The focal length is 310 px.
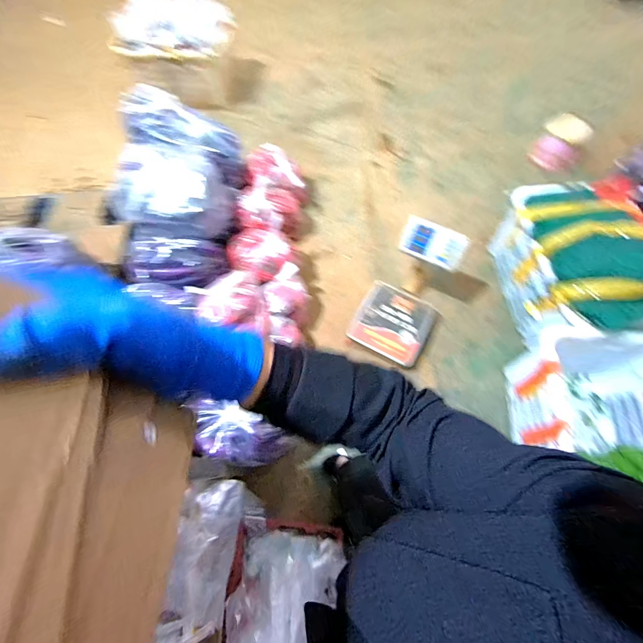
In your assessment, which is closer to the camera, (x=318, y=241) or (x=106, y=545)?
(x=106, y=545)

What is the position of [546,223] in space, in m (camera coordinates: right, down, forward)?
(0.878, -0.383, 1.193)

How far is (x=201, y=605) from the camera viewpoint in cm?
79.0

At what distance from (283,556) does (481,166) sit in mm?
2125

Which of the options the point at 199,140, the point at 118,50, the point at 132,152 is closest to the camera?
the point at 132,152

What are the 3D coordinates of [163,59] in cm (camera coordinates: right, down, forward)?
(-92.0, -152.2, 177.8)

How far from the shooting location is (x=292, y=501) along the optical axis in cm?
105.2

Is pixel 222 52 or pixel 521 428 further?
pixel 222 52

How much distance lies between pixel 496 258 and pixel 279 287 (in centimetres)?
102.5

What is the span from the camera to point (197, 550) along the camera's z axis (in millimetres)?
822

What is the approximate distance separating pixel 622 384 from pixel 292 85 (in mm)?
2461

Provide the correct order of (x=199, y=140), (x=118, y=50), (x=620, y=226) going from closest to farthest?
(x=620, y=226) < (x=199, y=140) < (x=118, y=50)

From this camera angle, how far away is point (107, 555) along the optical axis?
152mm

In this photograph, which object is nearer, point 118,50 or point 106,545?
point 106,545

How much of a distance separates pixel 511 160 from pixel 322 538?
2148 mm

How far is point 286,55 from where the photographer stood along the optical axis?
2.12 metres

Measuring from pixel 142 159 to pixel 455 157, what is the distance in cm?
183.1

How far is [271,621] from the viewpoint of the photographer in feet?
2.98

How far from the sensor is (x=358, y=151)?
183.9 centimetres

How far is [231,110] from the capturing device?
2.00 metres

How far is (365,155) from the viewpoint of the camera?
183.0 cm

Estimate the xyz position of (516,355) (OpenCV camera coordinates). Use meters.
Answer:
(0.874, 0.153, 1.370)

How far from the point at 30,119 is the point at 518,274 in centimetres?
284.7
